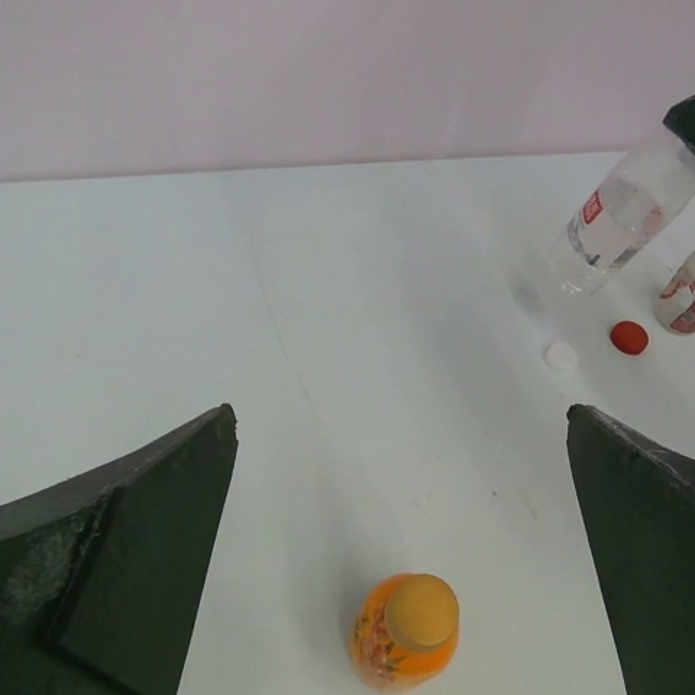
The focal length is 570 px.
Q: Give me the fingertip distance to the bottle at (404, 640). Roughly is fine. Write numbers in words.
A: two hundred eight millimetres
